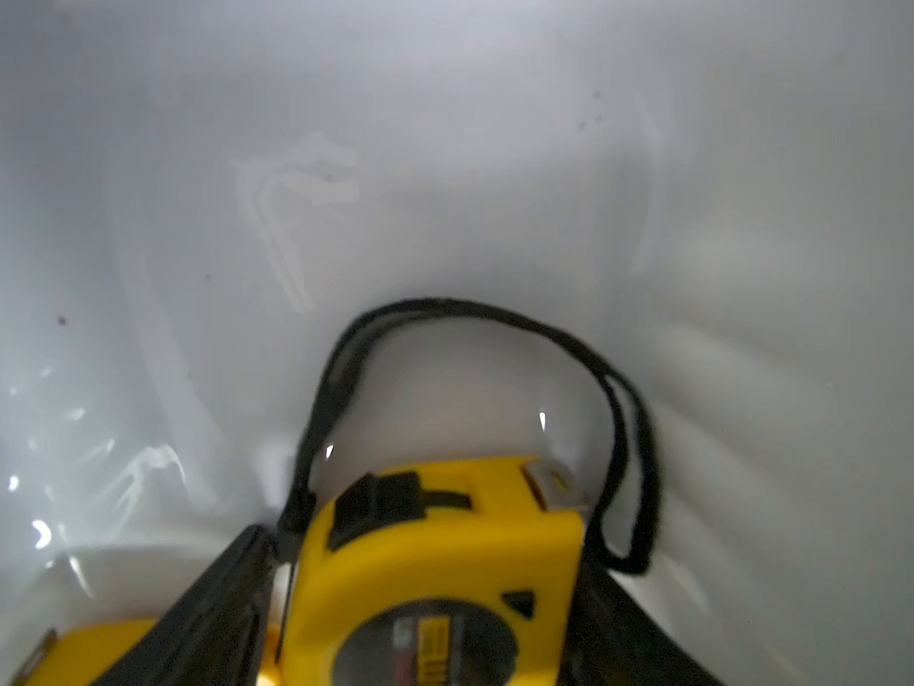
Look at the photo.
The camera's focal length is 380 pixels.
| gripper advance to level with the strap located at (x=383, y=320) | 0.8 centimeters. |
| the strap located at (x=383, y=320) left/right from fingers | Left by 0.5 centimeters. |
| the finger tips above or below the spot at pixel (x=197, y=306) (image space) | Below. |
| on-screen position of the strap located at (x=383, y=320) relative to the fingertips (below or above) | Above. |
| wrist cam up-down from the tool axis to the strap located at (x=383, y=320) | Up by 5.5 centimeters. |
